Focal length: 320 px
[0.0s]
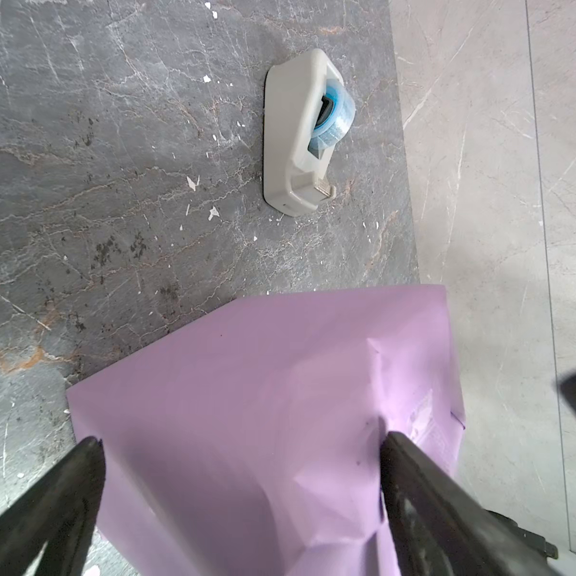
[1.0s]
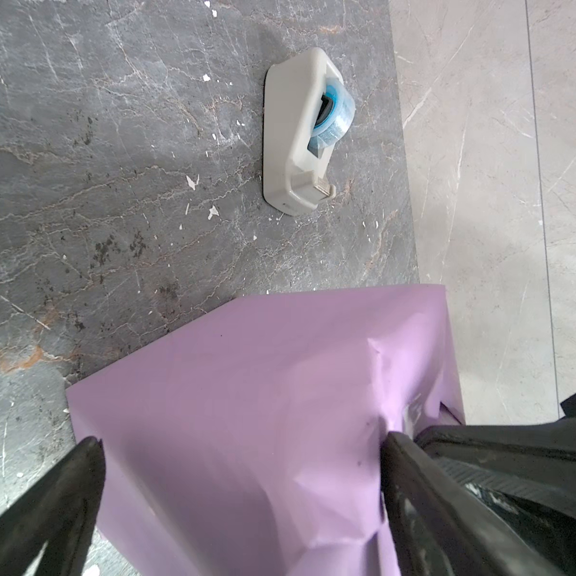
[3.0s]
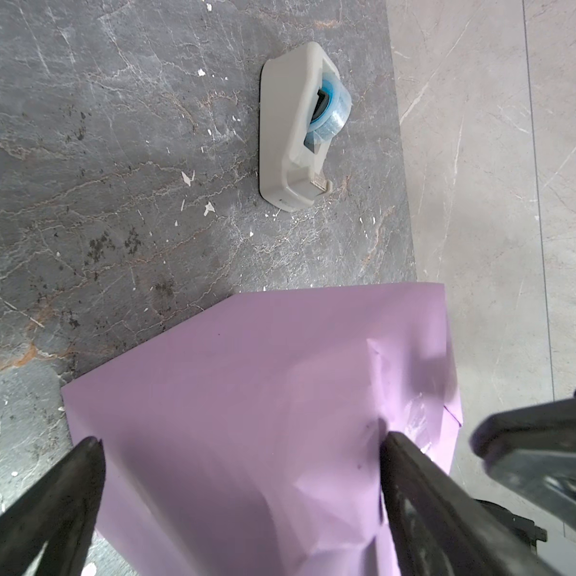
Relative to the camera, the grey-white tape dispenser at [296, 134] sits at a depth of 25cm.
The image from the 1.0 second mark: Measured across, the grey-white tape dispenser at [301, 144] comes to 7cm.
